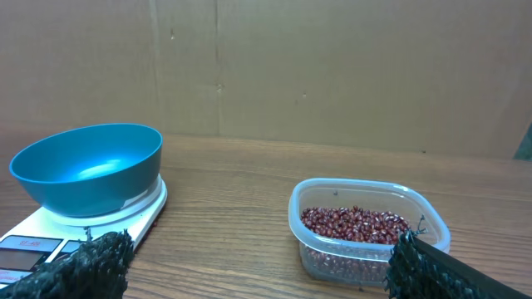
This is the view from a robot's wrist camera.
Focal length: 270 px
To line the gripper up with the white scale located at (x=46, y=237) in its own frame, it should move 10.0 in to the left and 6.0 in down.
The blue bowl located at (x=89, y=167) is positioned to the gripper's left.
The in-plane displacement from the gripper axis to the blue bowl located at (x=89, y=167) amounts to 10.4 in to the left and 4.8 in down.
